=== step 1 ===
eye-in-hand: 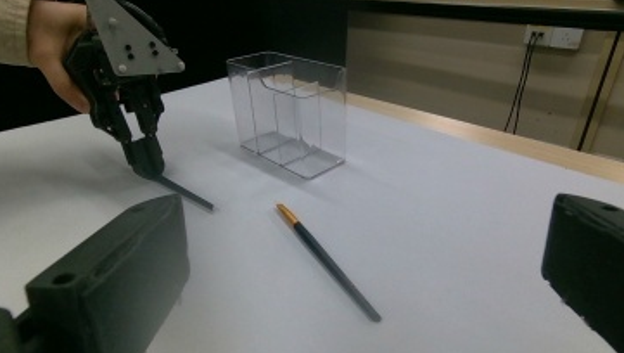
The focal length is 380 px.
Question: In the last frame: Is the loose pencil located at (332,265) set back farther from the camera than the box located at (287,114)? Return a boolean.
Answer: False

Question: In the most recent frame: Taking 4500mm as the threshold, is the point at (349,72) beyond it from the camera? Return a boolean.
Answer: False

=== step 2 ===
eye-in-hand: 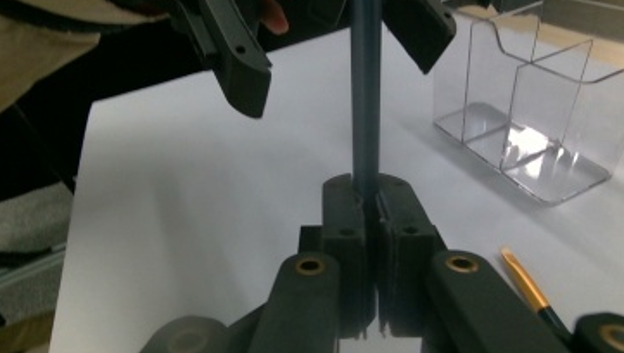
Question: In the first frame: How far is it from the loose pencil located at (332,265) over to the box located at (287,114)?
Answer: I'd say 157mm.

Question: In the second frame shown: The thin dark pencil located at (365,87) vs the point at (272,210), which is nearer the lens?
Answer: I'd say the thin dark pencil located at (365,87).

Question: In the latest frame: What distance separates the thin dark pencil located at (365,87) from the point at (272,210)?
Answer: Approximately 203mm.

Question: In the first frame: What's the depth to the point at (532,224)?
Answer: Estimated at 297mm.

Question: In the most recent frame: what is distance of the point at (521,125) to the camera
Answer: It's roughly 223mm from the lens.

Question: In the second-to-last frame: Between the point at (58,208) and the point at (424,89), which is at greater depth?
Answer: the point at (424,89)

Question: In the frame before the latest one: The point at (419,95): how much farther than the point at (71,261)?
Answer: About 1566mm.

